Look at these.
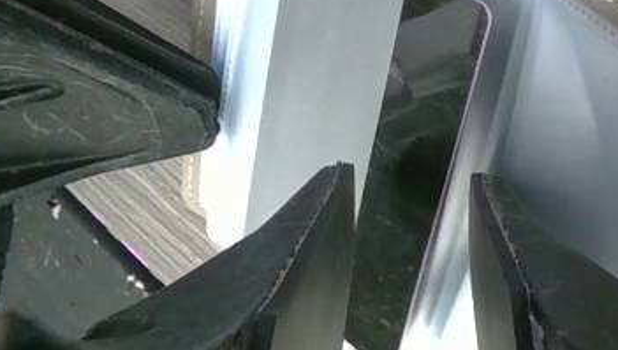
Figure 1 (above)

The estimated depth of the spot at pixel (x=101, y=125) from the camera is 185 millimetres.
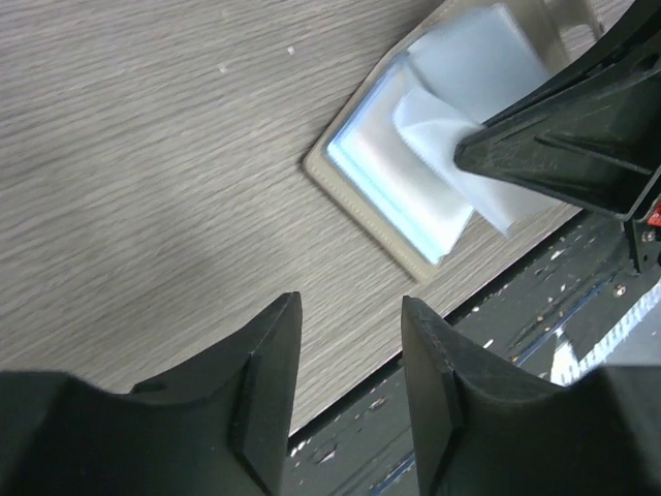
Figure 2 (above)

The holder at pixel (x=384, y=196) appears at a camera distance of 234 millimetres.
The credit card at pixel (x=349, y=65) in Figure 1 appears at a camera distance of 154 millimetres.
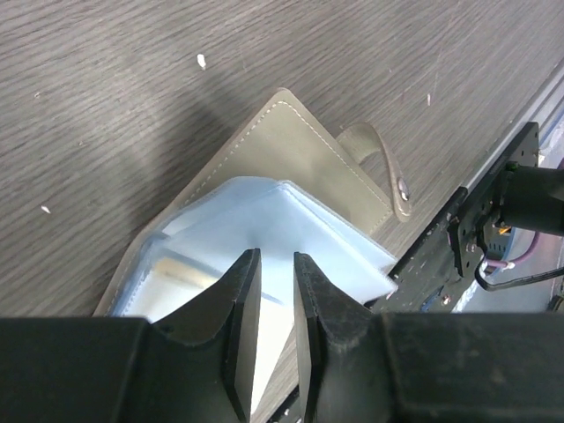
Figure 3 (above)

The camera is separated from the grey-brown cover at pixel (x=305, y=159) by 153 millimetres.
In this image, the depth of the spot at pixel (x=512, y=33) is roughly 355 millimetres.
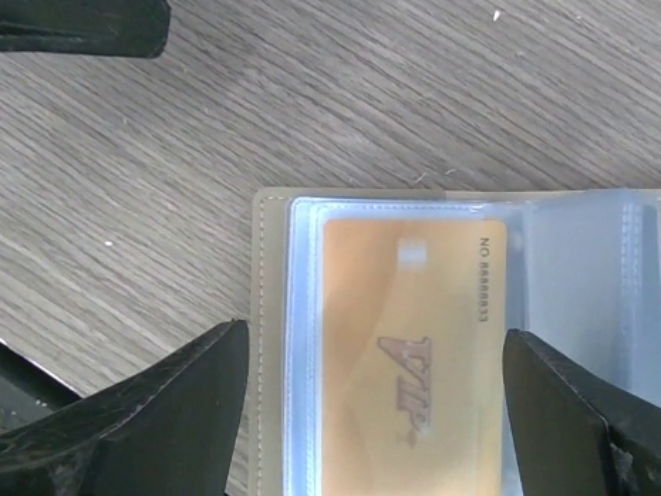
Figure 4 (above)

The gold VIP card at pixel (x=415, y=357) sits 180 millimetres from the camera.
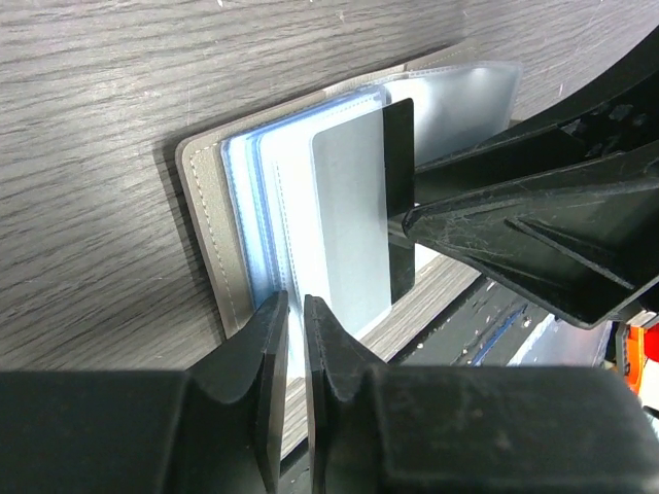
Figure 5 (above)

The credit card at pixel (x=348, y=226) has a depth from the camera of 159 millimetres.
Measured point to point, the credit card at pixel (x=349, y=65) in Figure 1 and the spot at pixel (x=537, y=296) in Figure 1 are 81 millimetres apart.
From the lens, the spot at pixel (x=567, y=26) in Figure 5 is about 304 millimetres away.
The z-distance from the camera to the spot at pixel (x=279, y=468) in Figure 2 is 108 millimetres.
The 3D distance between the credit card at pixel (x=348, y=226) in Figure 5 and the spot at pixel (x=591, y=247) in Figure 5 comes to 89 millimetres.
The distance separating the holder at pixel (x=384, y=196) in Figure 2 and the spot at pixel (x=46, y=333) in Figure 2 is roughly 160 millimetres.
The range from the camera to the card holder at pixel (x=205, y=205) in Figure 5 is 124 millimetres.
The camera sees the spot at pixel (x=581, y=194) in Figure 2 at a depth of 196 millimetres.
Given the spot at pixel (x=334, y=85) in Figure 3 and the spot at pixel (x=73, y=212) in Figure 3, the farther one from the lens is the spot at pixel (x=334, y=85) in Figure 3.
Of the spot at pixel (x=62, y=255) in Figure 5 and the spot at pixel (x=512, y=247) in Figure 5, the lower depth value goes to the spot at pixel (x=62, y=255) in Figure 5.
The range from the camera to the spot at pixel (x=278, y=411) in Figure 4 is 194 millimetres.
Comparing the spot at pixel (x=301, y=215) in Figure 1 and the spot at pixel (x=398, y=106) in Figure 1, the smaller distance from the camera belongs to the spot at pixel (x=301, y=215) in Figure 1.
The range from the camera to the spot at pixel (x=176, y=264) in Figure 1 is 253 millimetres.
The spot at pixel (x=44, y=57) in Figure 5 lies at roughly 91 millimetres from the camera.
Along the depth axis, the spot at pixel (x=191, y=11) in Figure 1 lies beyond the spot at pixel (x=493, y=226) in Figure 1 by 107 millimetres.
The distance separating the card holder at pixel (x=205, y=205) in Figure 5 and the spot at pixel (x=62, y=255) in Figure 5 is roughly 39 millimetres.
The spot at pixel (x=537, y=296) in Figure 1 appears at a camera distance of 83 millimetres.
